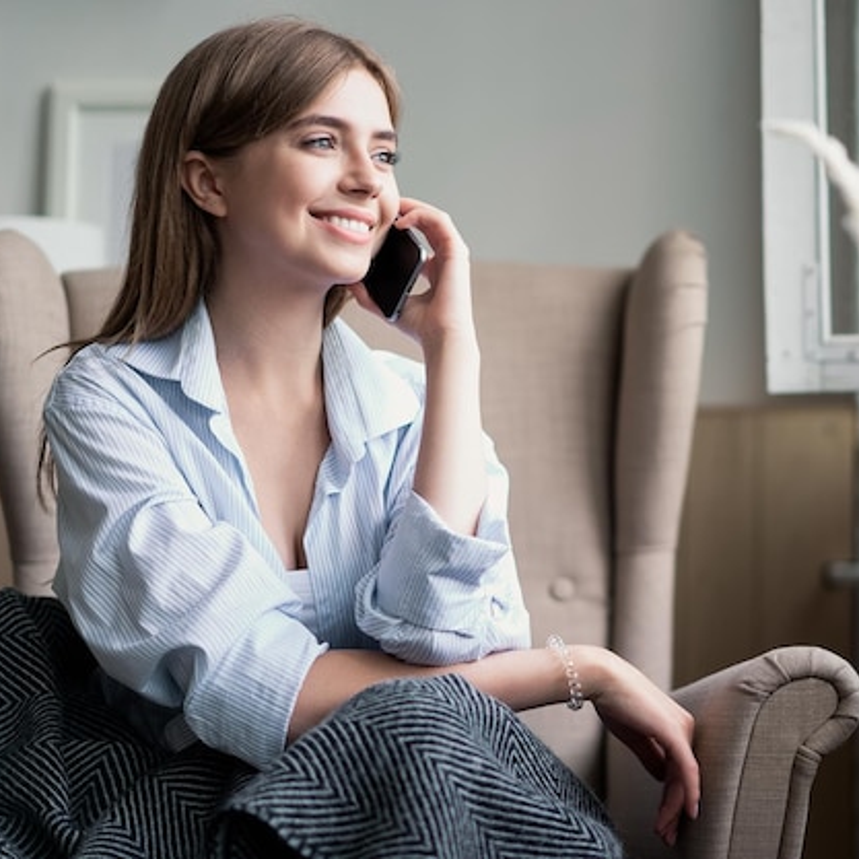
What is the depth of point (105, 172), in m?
2.666
